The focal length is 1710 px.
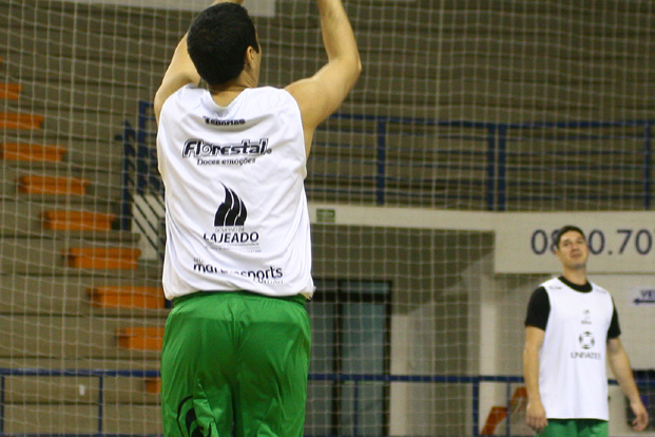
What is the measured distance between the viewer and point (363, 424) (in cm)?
2107

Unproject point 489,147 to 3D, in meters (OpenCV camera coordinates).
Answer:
(1.77, -0.77, 18.57)

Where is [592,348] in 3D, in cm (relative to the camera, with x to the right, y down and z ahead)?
(144, 71, 928)

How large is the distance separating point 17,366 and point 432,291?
6.04 metres

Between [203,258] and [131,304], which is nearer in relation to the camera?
[203,258]

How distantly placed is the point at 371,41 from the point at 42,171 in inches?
169

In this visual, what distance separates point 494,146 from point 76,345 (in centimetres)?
544

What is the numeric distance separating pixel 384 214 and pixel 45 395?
3879mm

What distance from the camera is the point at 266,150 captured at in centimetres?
456

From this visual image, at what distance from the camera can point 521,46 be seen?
2023 centimetres

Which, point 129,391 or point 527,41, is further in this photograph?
point 527,41

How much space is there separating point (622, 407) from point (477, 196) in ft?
9.35

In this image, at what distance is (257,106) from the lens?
455 cm

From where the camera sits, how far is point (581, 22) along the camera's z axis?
67.0 feet

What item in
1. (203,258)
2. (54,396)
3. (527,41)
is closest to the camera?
(203,258)

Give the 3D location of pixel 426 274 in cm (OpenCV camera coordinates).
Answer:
(118, 67, 2046)

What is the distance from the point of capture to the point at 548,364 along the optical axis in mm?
9273

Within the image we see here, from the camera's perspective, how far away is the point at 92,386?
1665 cm

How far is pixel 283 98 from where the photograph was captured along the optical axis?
4605mm

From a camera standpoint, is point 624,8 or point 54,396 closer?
point 54,396

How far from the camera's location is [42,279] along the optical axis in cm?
1688

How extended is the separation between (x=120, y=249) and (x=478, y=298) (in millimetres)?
4542

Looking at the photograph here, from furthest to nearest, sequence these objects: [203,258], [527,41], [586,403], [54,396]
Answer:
[527,41] → [54,396] → [586,403] → [203,258]
